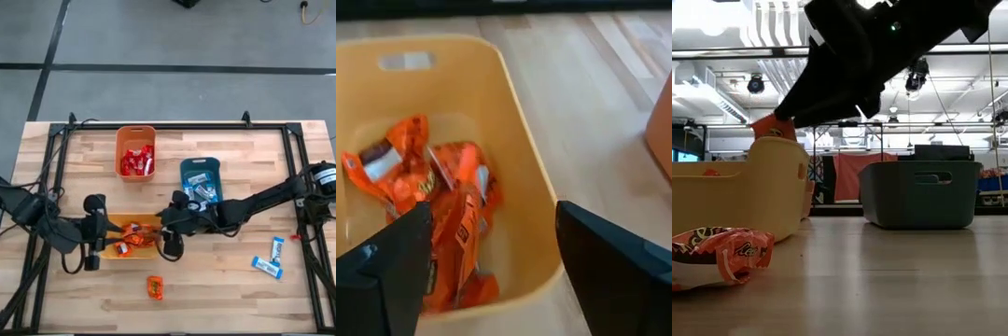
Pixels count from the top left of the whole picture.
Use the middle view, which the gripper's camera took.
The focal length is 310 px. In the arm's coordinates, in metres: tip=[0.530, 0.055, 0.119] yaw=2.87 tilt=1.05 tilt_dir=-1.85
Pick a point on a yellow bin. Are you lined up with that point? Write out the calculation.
Yellow bin: pixel (522, 160)
Going straight down, the gripper lands at: (488, 299)
Gap right in the picture ≈ 0.021 m
Gap up in the picture ≈ 0.070 m
Picture right, in the arm's axes = (cos(yaw), sin(yaw)) = (cos(2.87), sin(2.87)) = (-0.963, 0.268)
Picture up, in the arm's axes = (-sin(yaw), cos(yaw)) = (-0.268, -0.963)
Move = gap right × picture right + gap up × picture up = 0.021 × (-0.963, 0.268) + 0.070 × (-0.268, -0.963) = (-0.039, -0.062) m
New position = tip + move = (0.530, 0.055) + (-0.039, -0.062) = (0.491, -0.007) m
Distance to move = √((-0.039)² + (-0.062)²) = 0.073 m
Lined up (within 0.02 m)? 0.073 ≥ 0.02, so no
